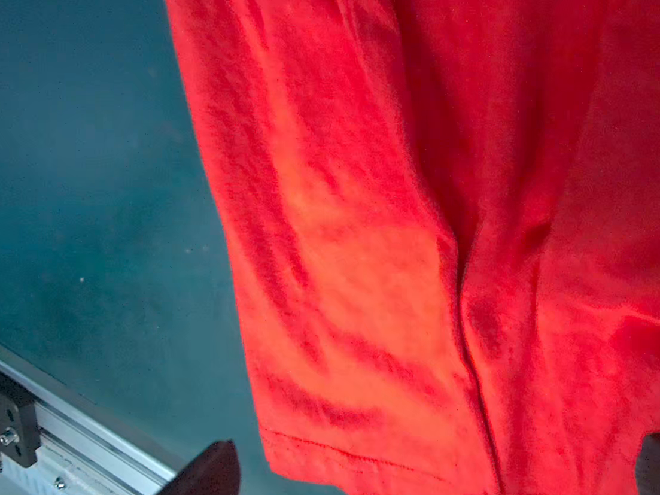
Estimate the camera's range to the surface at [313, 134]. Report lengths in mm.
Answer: 146 millimetres
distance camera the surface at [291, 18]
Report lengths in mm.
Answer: 135 millimetres
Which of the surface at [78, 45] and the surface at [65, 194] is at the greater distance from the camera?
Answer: The surface at [65, 194]
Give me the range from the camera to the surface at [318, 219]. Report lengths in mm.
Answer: 156 millimetres
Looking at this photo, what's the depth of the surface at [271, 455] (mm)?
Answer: 216 millimetres
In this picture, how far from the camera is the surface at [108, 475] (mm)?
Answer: 335 millimetres
